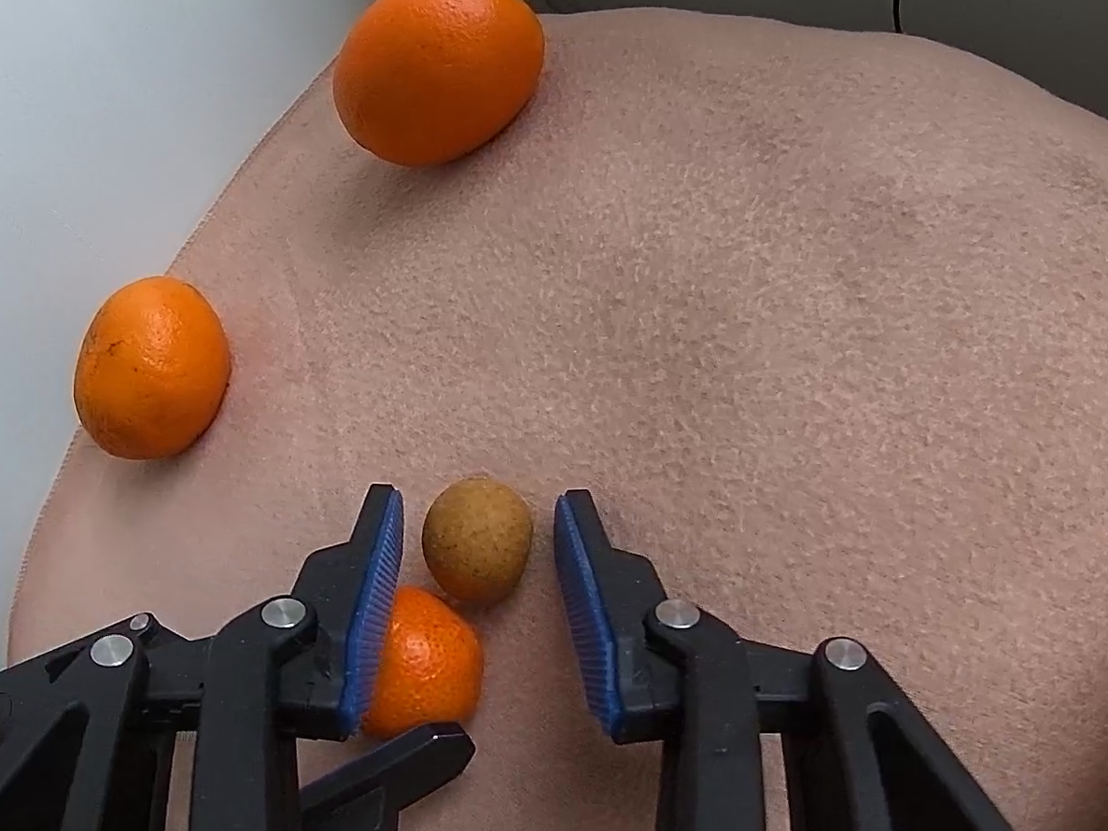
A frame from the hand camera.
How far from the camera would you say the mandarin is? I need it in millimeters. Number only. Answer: 102
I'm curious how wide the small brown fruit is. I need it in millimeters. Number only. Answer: 23
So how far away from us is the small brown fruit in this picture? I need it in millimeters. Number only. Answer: 113
